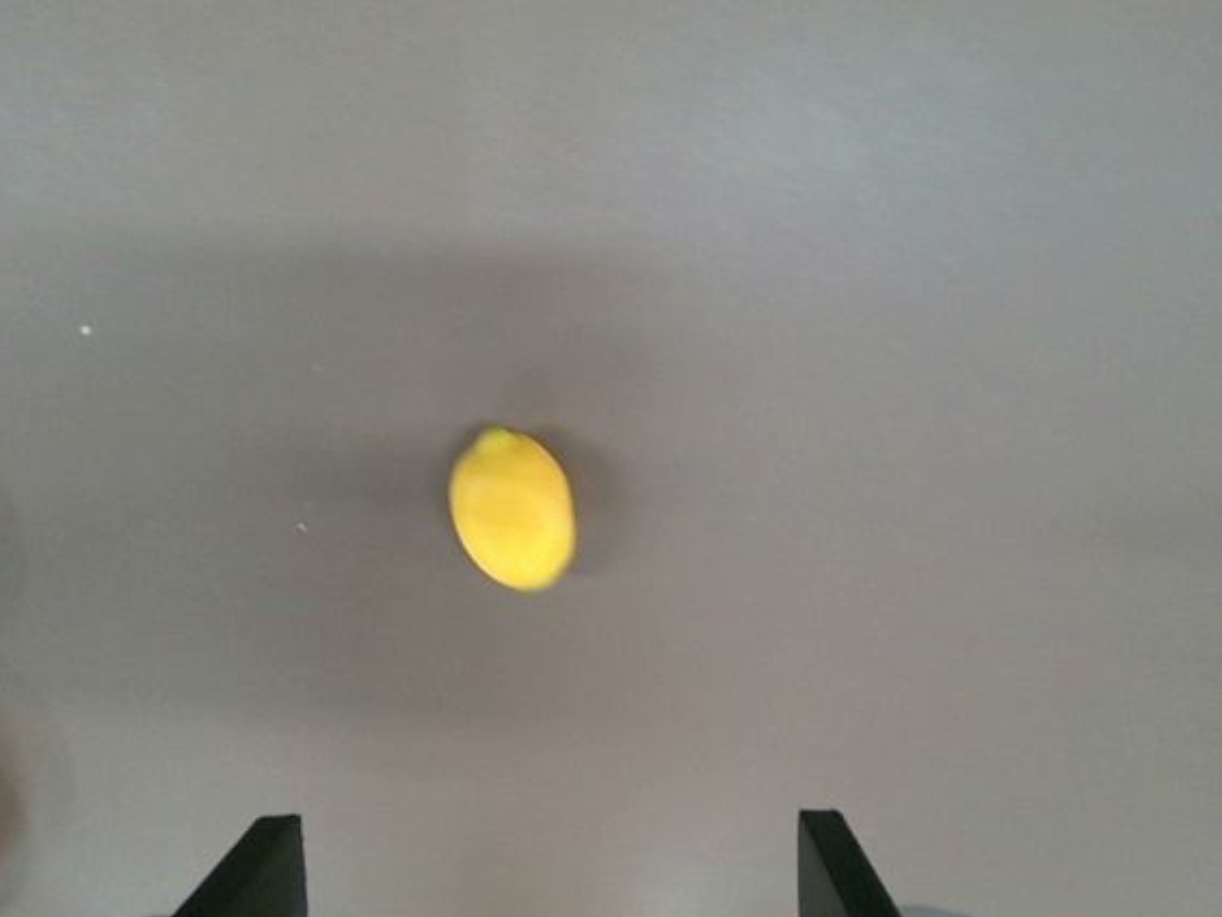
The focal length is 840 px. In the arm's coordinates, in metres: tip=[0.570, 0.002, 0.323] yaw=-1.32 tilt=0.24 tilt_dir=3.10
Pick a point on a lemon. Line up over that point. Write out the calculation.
Lemon: at (513, 507)
Where the gripper would land: (620, 435)
Gap right in the image ≈ -0.054 m
Gap up in the image ≈ -0.028 m
Image right, in the arm's axes = (cos(yaw), sin(yaw)) = (cos(-1.32), sin(-1.32)) = (0.248, -0.969)
Image up, in the arm's axes = (-sin(yaw), cos(yaw)) = (0.969, 0.248)
Move = gap right × image right + gap up × image up = -0.054 × (0.248, -0.969) + (-0.028) × (0.969, 0.248) = (-0.041, 0.045) m
Goal = tip + move = (0.570, 0.002) + (-0.041, 0.045) = (0.529, 0.047) m
Length of the move = √((-0.041)² + 0.045²) = 0.061 m
Lined up before the move (within 0.02 m)? 0.061 ≥ 0.02, so no
